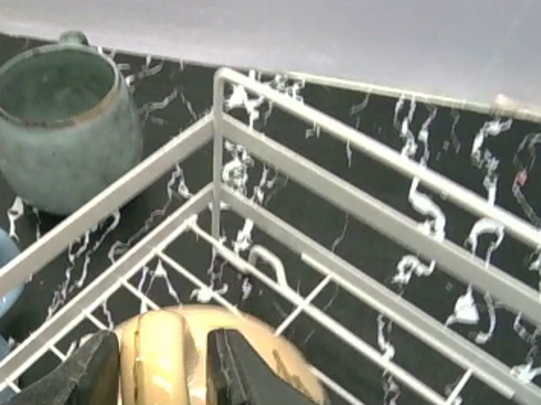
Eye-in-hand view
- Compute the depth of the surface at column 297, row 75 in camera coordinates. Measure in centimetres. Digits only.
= 51.6
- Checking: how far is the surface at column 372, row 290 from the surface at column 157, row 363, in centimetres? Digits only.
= 19.3
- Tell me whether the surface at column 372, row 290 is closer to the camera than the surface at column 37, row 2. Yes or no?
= Yes.
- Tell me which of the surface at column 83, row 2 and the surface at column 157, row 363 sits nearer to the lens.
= surface at column 157, row 363
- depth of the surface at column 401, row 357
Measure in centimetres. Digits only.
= 35.0
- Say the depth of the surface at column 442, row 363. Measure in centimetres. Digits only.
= 35.0
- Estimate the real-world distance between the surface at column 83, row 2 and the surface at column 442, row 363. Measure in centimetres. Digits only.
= 41.9
